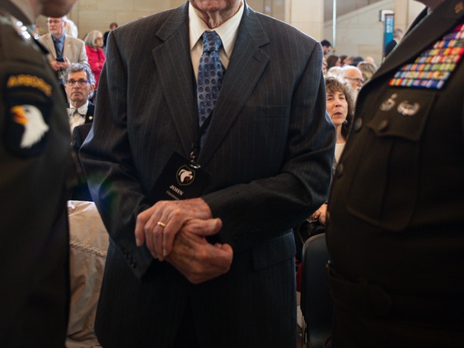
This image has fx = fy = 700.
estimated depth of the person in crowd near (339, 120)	2.605 metres
